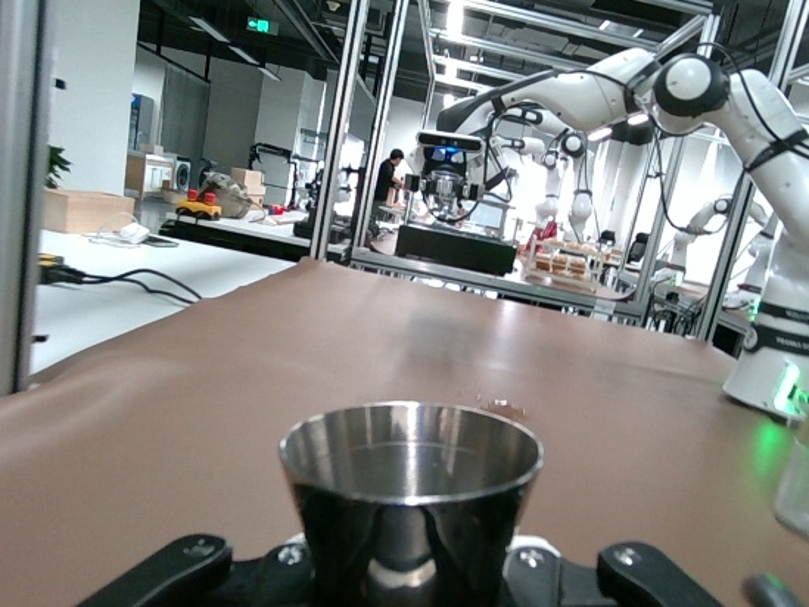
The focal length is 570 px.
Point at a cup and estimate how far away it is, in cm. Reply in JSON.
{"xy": [441, 500], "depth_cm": 12.6}
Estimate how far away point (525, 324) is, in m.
1.358
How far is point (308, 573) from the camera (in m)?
0.141
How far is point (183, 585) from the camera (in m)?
0.127
